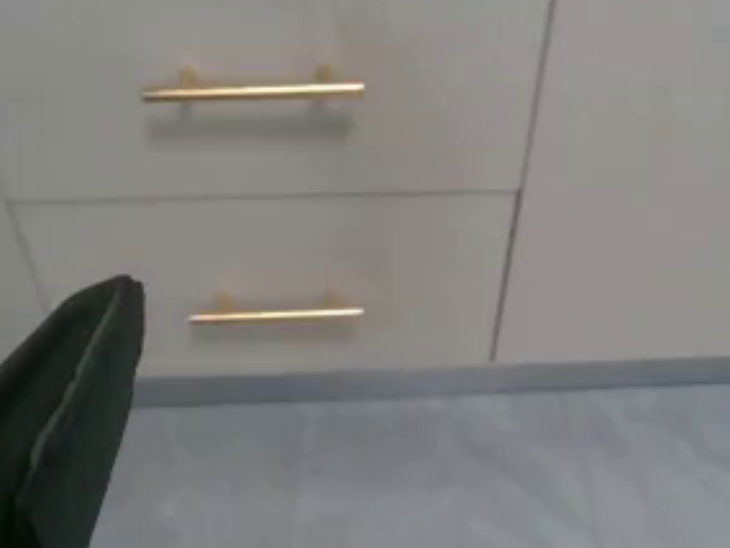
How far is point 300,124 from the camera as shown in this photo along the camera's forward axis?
0.672m

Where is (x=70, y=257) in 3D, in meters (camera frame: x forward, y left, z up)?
(0.770, 0.267, 0.015)

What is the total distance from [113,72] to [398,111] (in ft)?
0.705

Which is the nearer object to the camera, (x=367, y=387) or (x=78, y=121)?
(x=78, y=121)

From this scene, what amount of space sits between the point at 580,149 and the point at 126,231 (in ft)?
1.308

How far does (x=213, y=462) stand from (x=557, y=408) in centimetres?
39.3

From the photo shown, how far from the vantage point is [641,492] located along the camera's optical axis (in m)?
0.870

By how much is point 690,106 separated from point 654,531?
440 millimetres

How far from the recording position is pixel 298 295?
80.9 centimetres

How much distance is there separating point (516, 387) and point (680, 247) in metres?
0.283

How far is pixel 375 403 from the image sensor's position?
3.172ft

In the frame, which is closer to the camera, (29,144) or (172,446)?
(29,144)

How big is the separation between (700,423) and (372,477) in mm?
380

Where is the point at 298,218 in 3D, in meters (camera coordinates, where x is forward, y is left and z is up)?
(0.745, 0.058, 0.049)

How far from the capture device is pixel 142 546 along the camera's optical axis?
85.3 cm

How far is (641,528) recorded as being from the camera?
843 millimetres

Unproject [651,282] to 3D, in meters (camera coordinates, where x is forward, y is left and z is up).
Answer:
(0.793, -0.276, -0.008)

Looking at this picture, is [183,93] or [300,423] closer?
[183,93]

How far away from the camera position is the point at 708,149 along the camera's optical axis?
69.6cm

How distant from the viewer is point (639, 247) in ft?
2.506

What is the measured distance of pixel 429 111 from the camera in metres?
0.660
